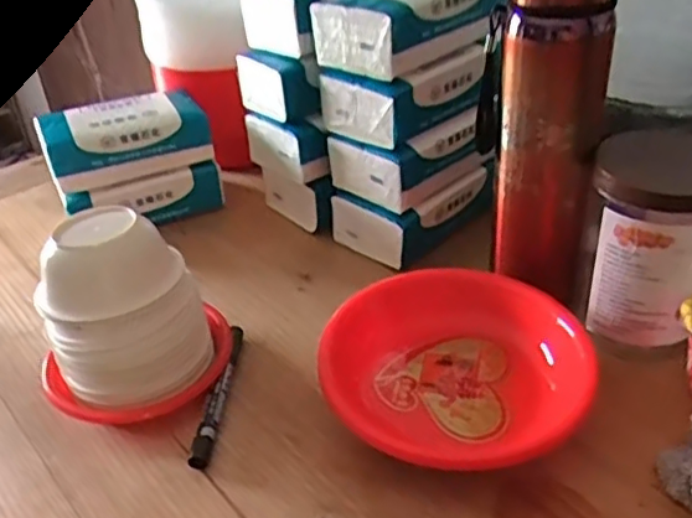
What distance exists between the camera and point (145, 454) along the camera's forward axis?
20.73 inches

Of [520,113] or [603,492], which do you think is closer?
[603,492]

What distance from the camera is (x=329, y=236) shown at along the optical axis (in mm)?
729

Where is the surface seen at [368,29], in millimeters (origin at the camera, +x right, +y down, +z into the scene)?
(18, -181, 584)

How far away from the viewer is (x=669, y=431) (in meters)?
0.52

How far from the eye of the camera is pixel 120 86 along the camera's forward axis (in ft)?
6.34

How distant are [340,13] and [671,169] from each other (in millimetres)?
283

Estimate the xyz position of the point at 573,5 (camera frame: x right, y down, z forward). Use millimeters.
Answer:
(154, -172, 502)

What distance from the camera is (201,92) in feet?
2.60

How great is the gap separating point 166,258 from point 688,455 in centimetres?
38.4

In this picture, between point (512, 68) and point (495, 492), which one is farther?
point (512, 68)

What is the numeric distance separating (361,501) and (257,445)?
0.288 ft

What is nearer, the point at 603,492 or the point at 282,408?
the point at 603,492

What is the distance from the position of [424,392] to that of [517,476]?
0.295 ft

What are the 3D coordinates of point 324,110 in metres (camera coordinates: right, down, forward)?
(-0.020, -0.134, 0.668)

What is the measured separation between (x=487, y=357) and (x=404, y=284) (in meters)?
0.09

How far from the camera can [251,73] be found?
70.6 cm

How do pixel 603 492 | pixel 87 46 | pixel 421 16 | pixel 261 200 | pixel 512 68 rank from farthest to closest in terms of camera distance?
pixel 87 46 → pixel 261 200 → pixel 421 16 → pixel 512 68 → pixel 603 492

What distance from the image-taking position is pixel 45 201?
0.83 meters

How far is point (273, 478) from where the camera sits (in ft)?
1.65

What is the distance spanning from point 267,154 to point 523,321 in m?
0.31

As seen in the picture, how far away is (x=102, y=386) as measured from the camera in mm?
539

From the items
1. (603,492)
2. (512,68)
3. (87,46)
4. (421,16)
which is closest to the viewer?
(603,492)
